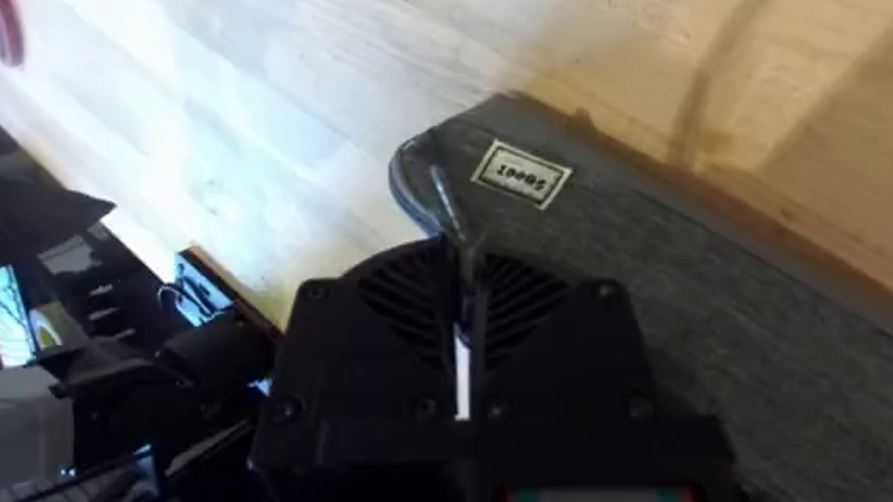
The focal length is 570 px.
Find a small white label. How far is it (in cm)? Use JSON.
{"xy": [521, 178], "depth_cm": 23.0}
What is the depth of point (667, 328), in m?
0.209
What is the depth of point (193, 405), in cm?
41.3
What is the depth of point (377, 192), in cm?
34.5
